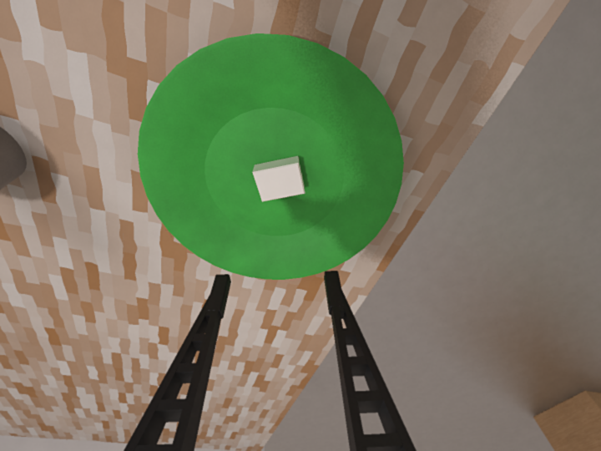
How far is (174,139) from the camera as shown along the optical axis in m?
0.218

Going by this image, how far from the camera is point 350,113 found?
0.695ft

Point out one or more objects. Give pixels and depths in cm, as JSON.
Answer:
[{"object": "block", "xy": [279, 179], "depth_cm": 23.3}, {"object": "plate", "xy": [265, 122], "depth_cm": 22.2}]

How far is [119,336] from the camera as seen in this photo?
1.298 ft

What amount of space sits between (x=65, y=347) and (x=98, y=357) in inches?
1.93

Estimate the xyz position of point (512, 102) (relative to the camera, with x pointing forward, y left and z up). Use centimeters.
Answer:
(79.5, -63.2, 36.8)

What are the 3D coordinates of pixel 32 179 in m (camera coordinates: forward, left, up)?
(0.250, 0.251, 0.043)

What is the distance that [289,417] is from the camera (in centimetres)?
208.9

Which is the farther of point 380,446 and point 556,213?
point 556,213

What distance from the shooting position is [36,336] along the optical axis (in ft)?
1.279

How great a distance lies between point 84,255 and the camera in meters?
0.305

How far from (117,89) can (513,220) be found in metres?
1.294

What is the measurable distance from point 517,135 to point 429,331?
1.074 meters

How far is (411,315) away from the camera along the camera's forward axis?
4.529 ft

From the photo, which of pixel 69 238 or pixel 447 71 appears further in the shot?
pixel 69 238

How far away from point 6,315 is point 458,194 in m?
1.176

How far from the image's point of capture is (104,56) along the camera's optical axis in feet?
0.644

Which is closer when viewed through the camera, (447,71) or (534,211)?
(447,71)
